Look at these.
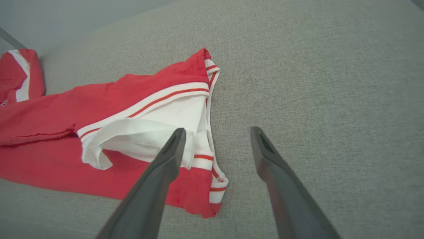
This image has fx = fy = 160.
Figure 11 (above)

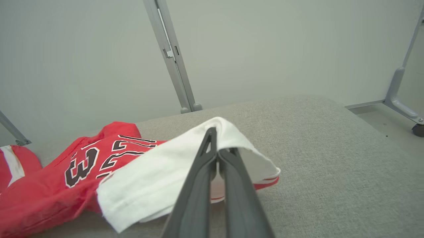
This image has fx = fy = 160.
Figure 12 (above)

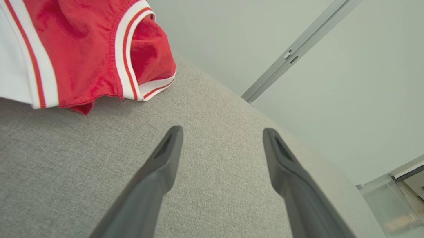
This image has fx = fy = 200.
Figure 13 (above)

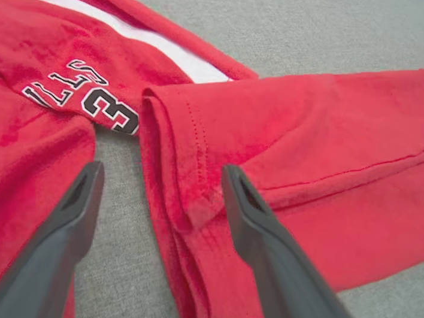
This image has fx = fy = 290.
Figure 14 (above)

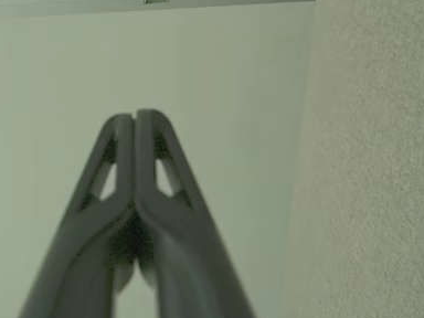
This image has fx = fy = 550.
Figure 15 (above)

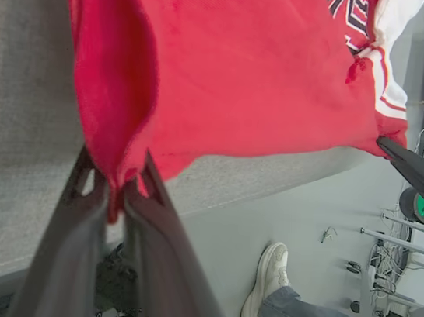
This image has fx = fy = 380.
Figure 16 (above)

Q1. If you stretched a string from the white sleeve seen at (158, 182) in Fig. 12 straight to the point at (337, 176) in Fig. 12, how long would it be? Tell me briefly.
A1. Somewhere around 9.1 inches.

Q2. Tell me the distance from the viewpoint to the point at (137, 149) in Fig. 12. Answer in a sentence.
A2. It's 9.1 inches away.

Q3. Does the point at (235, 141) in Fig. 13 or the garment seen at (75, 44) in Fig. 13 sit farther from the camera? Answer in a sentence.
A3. That's the point at (235, 141) in Fig. 13.

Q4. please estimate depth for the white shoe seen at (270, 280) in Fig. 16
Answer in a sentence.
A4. I'd say 46.8 inches.

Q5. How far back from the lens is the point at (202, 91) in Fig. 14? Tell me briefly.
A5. Depth: 6.2 inches.

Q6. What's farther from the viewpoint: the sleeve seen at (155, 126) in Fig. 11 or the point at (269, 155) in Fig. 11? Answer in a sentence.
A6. The more distant is the sleeve seen at (155, 126) in Fig. 11.

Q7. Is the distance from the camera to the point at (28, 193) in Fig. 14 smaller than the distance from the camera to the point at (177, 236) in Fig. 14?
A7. Yes.

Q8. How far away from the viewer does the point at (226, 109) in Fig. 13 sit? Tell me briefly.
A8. 15.2 inches, roughly.

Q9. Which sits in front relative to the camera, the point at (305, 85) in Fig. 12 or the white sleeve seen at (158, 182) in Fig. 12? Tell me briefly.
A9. the white sleeve seen at (158, 182) in Fig. 12

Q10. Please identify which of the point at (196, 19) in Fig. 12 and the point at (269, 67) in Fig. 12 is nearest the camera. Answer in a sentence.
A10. The point at (196, 19) in Fig. 12 is closer to the camera.

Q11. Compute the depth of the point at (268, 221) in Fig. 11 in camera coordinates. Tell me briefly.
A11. Close to 5.3 inches.

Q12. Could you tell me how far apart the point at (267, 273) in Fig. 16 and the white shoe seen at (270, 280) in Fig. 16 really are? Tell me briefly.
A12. 0.8 inches or so.

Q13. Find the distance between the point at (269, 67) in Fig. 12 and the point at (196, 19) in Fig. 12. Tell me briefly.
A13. Straight line: 13.4 inches.

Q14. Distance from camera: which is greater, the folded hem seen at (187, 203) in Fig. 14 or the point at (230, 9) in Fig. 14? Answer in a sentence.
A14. It would be the point at (230, 9) in Fig. 14.

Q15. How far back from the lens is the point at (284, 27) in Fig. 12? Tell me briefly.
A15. 23.7 inches.

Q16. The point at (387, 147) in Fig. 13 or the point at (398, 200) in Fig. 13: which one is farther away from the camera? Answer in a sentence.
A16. It would be the point at (398, 200) in Fig. 13.

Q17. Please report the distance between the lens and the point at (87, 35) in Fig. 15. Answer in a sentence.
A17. Its depth is about 22.5 inches.

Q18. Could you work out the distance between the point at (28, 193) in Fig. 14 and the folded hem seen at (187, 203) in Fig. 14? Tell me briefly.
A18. ~2.8 inches

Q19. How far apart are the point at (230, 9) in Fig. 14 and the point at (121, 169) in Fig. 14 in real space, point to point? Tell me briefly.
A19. Roughly 7.5 inches in a straight line.

